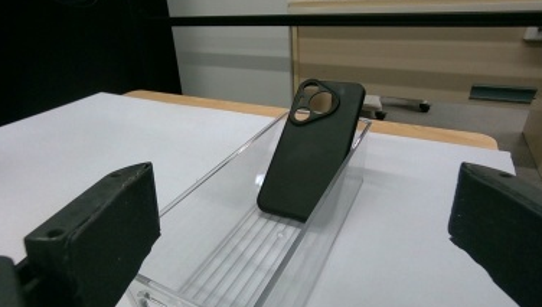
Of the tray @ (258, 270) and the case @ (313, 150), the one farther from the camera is the case.
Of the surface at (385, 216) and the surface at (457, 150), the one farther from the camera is the surface at (457, 150).
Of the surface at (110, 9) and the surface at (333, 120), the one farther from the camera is the surface at (110, 9).
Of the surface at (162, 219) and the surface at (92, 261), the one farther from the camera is the surface at (162, 219).
